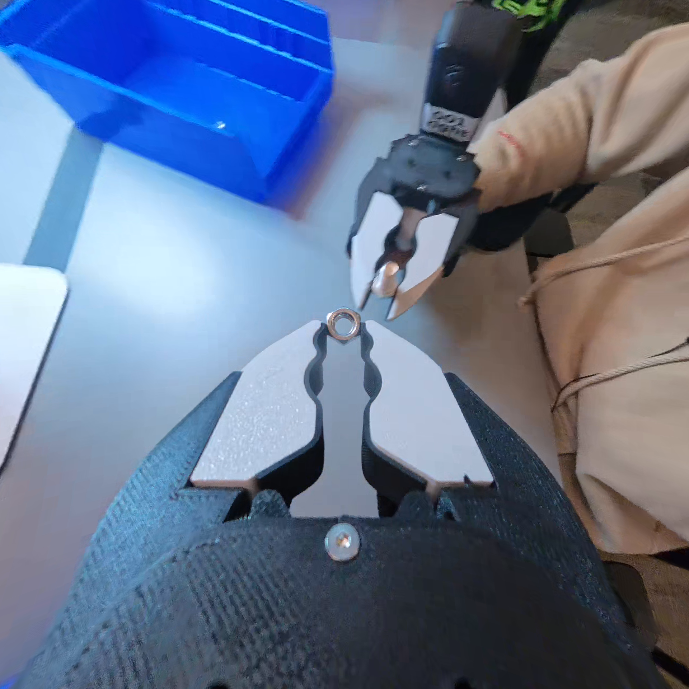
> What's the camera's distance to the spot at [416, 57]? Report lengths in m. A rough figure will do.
Estimated at 0.48 meters.
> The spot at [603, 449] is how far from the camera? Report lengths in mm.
Roughly 271 millimeters.
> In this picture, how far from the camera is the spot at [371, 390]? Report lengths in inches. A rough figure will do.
Maybe 4 inches.
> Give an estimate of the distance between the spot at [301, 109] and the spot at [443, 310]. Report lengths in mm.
They're about 304 millimeters apart.
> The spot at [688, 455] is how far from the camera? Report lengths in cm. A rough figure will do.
Estimated at 22 centimeters.
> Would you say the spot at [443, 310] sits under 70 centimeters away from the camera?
Yes.
